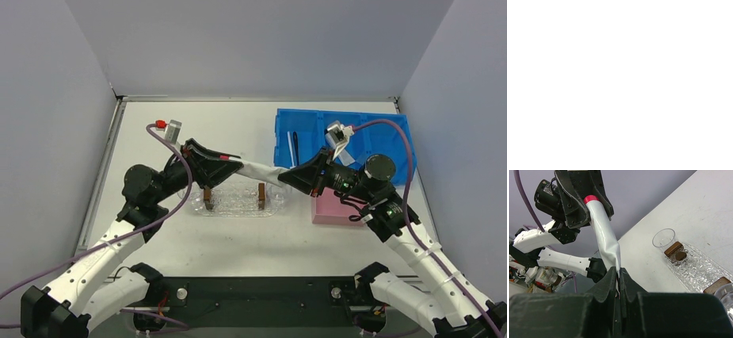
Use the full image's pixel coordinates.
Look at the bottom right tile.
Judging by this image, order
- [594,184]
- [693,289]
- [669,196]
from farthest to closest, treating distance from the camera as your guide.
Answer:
[669,196] → [693,289] → [594,184]

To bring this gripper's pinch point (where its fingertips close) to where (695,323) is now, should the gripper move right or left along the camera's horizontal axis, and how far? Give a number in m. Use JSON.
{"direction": "right", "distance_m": 0.019}

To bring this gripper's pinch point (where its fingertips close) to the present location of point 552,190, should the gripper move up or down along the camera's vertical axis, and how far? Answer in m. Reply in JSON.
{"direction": "up", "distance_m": 0.154}

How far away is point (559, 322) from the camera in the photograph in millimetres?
29

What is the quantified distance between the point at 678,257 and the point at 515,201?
744 mm

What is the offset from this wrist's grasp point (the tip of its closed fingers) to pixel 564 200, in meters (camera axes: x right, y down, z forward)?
(-0.098, -0.114, 0.098)

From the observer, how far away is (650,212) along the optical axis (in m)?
0.767

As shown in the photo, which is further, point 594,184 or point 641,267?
point 641,267

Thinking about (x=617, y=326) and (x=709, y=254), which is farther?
(x=617, y=326)

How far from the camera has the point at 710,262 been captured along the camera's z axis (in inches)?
16.65

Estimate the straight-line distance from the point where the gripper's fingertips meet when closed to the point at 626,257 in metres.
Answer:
0.538

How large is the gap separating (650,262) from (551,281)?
707 millimetres

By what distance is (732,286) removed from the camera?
0.295 m

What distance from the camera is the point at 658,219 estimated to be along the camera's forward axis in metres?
0.692

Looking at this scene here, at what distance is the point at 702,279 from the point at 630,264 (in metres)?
0.307

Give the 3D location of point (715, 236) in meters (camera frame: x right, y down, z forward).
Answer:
(0.319, -0.057, 0.457)

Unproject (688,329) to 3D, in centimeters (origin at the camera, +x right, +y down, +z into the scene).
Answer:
(1.4, 1.6, 2.8)

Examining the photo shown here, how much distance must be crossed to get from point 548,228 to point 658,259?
0.408 metres

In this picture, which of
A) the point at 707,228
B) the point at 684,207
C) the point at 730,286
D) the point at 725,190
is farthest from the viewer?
the point at 684,207

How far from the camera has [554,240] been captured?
1.349ft

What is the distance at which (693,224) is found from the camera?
0.540m

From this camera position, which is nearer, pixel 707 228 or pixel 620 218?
pixel 707 228

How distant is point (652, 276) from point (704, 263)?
0.601ft

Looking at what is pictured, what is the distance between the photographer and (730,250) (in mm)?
406

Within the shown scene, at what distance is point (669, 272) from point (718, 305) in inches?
19.22

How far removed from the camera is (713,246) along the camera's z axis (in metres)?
0.446

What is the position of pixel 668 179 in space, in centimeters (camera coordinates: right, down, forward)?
(26.4, -41.1, 75.5)
